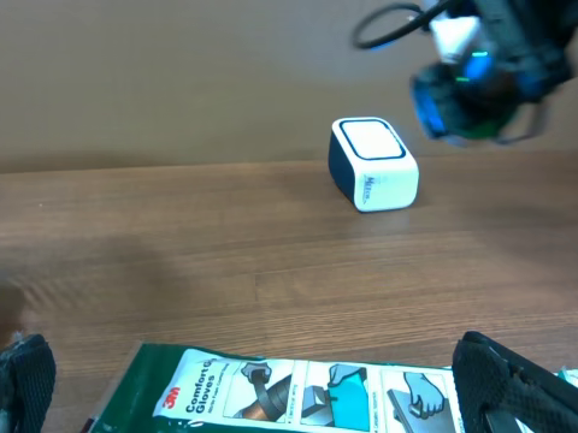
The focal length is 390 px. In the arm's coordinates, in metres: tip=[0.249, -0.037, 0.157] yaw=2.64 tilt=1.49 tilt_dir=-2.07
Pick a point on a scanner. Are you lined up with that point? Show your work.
Scanner: at (375, 165)
Where the gripper would land, going straight down: below the picture
Gap right in the picture ≈ 0.144 m
Gap up in the picture ≈ 0.381 m
Picture right, in the arm's axes = (cos(yaw), sin(yaw)) = (cos(2.64), sin(2.64)) = (-0.877, 0.481)
Picture up, in the arm's axes = (-sin(yaw), cos(yaw)) = (-0.481, -0.877)
Move = gap right × picture right + gap up × picture up = 0.144 × (-0.877, 0.481) + 0.381 × (-0.481, -0.877) = (-0.310, -0.265) m
New position = tip + move = (0.249, -0.037) + (-0.310, -0.265) = (-0.061, -0.302) m
Distance to move = √((-0.310)² + (-0.265)²) = 0.408 m
Lined up (within 0.02 m)? 0.408 ≥ 0.02, so no
